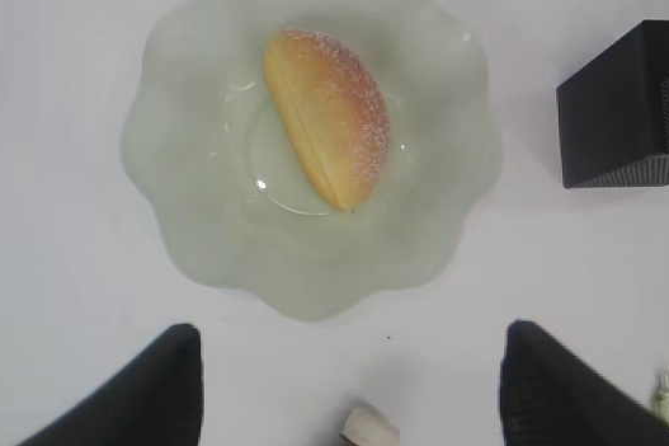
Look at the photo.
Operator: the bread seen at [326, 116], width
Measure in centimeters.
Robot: About 6.0 cm.
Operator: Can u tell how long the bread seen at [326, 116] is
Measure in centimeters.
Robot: About 11.0 cm.
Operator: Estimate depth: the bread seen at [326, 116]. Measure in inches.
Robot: About 14.1 in.
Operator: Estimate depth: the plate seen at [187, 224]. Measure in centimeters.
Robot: About 36.4 cm.
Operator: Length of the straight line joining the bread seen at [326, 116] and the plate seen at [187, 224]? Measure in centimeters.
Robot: About 10.3 cm.
